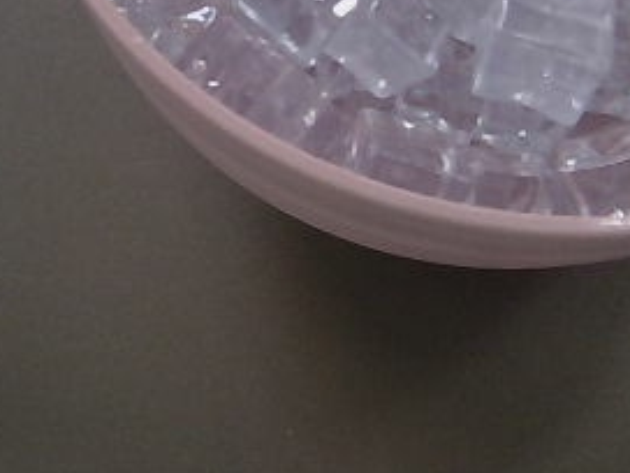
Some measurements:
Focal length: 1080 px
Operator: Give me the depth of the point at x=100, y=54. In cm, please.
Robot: 29 cm
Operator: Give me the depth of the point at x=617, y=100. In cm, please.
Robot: 24 cm
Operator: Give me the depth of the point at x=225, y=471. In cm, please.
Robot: 26 cm
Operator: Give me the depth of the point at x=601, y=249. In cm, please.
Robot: 20 cm
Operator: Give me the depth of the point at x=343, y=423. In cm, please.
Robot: 26 cm
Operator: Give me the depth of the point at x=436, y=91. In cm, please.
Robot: 24 cm
